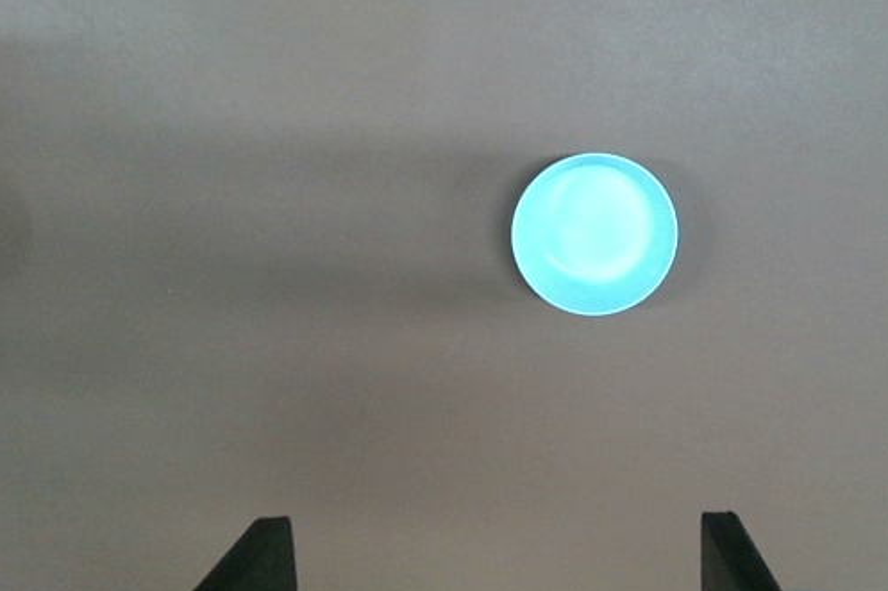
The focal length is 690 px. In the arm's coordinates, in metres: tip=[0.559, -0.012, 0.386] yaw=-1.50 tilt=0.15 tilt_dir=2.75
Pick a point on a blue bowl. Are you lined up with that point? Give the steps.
Blue bowl: pixel (594, 225)
Spot straight below the gripper: (557, 228)
Gap right in the picture ≈ 0.028 m
Gap up in the picture ≈ 0.001 m
Picture right, in the arm's axes = (cos(yaw), sin(yaw)) = (cos(-1.50), sin(-1.50)) = (0.071, -0.997)
Picture up, in the arm's axes = (-sin(yaw), cos(yaw)) = (0.997, 0.071)
Move = gap right × picture right + gap up × picture up = 0.028 × (0.071, -0.997) + 0.001 × (0.997, 0.071) = (0.003, -0.028) m
New position = tip + move = (0.559, -0.012) + (0.003, -0.028) = (0.562, -0.040) m
Distance to move = √(0.003² + (-0.028)²) = 0.028 m
Lined up (within 0.02 m)? 0.028 ≥ 0.02, so no
